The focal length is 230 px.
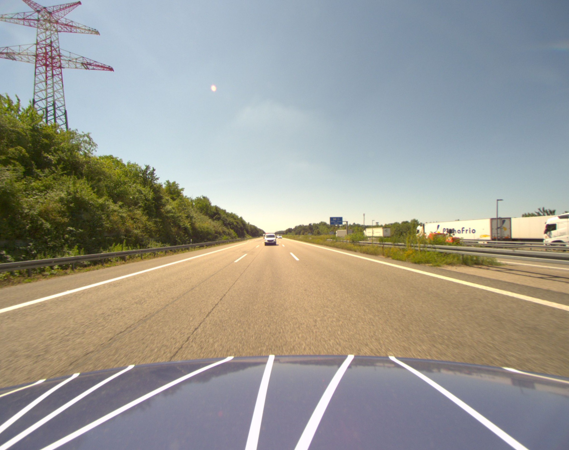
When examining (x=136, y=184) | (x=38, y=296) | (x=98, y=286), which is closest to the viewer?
(x=38, y=296)

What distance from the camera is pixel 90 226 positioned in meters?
15.2

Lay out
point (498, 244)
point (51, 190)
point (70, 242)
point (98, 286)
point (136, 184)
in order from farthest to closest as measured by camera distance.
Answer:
point (136, 184) > point (498, 244) > point (51, 190) > point (70, 242) > point (98, 286)

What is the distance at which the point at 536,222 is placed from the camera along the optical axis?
32469 millimetres

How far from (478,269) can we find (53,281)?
17245mm

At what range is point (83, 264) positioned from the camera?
435 inches

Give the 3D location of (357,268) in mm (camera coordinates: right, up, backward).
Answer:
(3307, -2030, -10774)

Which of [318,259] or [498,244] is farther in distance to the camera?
[498,244]

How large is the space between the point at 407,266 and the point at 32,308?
13415 mm

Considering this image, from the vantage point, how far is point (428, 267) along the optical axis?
10325 millimetres

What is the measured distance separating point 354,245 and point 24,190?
24.1 metres

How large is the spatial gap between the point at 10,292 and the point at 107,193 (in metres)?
16.3

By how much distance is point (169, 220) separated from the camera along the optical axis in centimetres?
2871

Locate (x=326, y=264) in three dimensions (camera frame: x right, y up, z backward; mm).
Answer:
(2182, -2116, -12388)

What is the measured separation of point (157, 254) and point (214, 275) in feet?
42.7

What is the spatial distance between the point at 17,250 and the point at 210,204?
58.8m

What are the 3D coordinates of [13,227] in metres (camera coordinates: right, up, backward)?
(-13.37, -0.13, -10.82)

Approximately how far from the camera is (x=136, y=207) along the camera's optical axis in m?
24.7

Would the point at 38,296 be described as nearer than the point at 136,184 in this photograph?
Yes

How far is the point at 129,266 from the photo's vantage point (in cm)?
1327

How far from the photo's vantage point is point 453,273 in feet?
29.6

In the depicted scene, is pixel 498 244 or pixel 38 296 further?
pixel 498 244

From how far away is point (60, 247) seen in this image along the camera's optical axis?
12638mm
